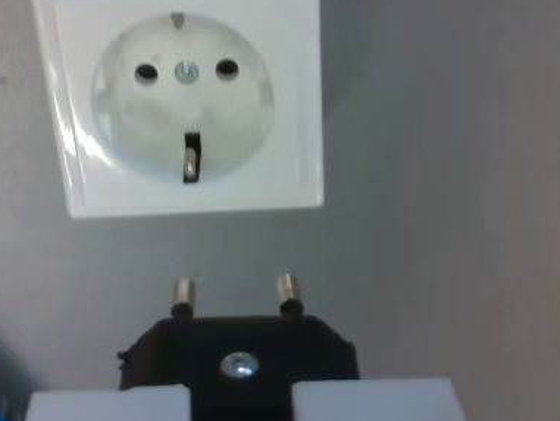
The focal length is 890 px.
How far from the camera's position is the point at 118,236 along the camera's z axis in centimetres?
26.5

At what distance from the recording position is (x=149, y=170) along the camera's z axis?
7.89 inches

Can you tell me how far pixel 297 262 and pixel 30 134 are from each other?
0.289 feet

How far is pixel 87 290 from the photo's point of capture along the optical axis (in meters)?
0.28

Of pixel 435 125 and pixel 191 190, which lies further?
pixel 435 125

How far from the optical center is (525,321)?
28.6 centimetres

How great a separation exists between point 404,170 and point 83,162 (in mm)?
100

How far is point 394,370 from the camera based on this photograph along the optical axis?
293 millimetres

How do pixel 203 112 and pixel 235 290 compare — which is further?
pixel 235 290

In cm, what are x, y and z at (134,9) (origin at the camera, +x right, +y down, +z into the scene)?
(-3.0, -4.1, 18.0)

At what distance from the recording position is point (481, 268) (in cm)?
27.5

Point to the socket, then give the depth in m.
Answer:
[175,53], 0.201 m

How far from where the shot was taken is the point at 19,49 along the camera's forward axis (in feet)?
0.77

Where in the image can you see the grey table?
[512,144]

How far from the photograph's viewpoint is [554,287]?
280mm

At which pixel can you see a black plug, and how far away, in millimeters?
(237, 354), 119 millimeters

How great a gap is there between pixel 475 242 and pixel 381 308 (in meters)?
0.04

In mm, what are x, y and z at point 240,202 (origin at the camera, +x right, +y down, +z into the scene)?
(-9, -2, 204)

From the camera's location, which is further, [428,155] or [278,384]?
[428,155]
